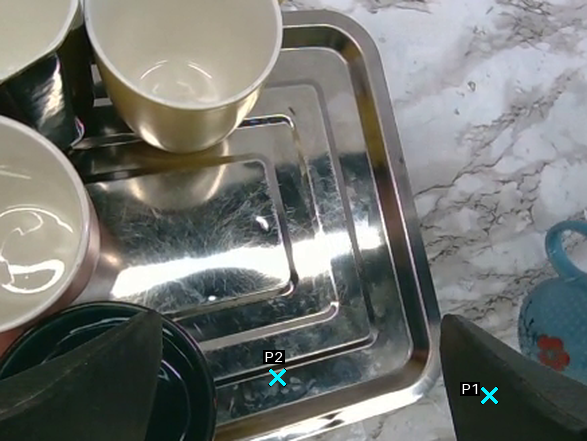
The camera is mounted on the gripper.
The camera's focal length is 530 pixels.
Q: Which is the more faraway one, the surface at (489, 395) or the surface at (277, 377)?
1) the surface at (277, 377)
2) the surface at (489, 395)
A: 1) the surface at (277, 377)
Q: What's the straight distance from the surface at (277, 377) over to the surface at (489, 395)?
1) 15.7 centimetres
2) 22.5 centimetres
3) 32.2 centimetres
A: 2) 22.5 centimetres
